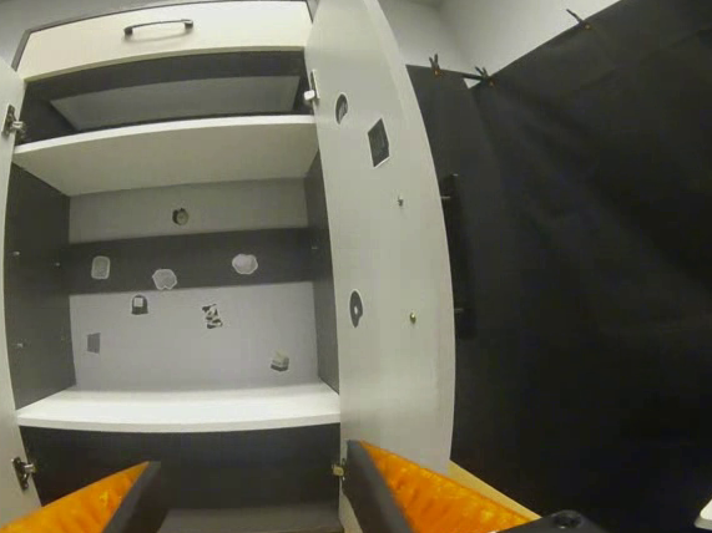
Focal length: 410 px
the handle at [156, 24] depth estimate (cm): 50
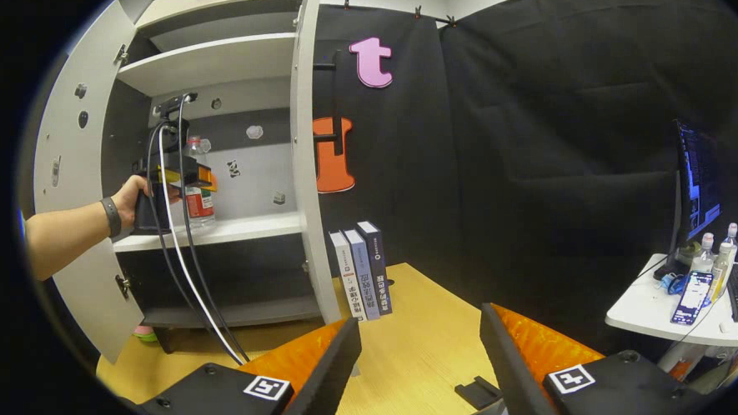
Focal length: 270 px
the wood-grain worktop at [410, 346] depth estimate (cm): 57
